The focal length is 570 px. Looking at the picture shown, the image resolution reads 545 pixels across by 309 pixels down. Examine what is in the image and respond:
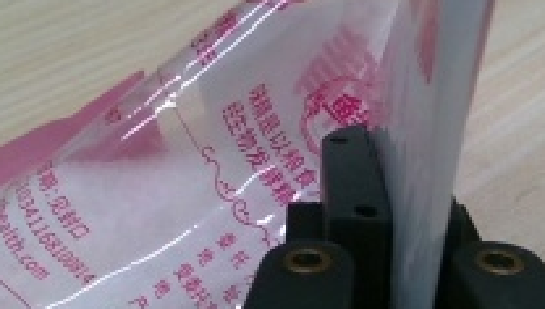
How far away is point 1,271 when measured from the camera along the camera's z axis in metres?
0.163

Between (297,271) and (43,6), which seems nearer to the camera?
(297,271)

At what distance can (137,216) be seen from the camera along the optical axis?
0.563ft

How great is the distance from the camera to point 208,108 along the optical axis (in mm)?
190

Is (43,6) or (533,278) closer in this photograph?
(533,278)

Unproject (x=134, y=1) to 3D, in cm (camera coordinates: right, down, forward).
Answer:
(-5.2, -5.9, 22.8)

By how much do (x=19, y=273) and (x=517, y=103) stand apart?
157 millimetres

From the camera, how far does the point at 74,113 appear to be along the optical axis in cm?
19.8

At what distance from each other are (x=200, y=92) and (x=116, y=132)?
0.030 metres

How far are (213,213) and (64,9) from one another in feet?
0.371

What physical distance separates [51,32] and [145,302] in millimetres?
118

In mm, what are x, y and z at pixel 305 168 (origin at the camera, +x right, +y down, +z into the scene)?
(10, 4, 172)

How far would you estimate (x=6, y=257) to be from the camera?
16.6cm

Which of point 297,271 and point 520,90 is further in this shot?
point 520,90

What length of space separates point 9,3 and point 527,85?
0.648 ft

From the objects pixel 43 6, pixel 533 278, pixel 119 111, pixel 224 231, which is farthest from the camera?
pixel 43 6

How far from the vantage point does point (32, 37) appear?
22.2cm

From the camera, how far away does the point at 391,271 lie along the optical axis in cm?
8.5

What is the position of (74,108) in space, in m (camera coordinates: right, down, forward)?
(-0.065, -0.015, 0.199)

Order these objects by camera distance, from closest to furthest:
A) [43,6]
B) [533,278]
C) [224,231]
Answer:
1. [533,278]
2. [224,231]
3. [43,6]

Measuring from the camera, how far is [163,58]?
0.208m

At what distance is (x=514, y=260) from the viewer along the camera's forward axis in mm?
73
